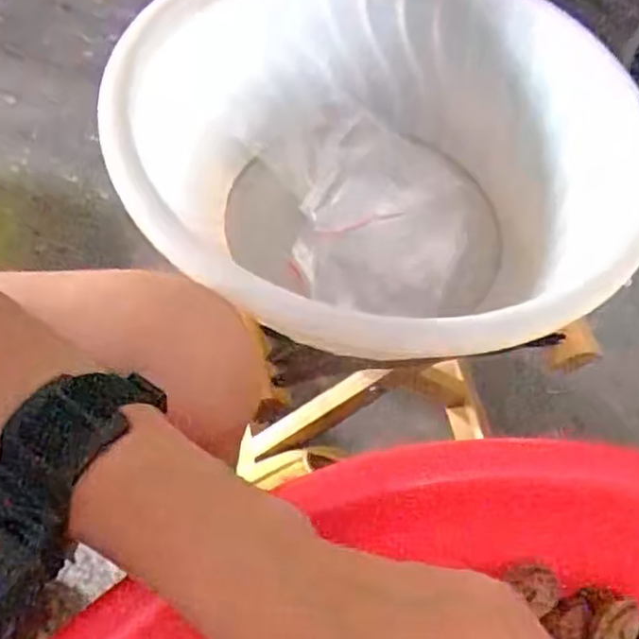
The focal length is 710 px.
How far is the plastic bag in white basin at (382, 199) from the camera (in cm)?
56.6
